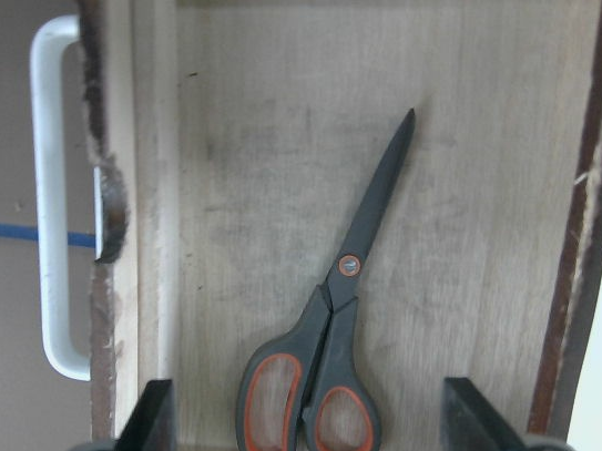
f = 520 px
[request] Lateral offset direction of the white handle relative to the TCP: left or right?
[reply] Left
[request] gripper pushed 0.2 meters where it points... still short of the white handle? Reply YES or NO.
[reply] NO
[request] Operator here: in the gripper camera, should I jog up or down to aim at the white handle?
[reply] Up
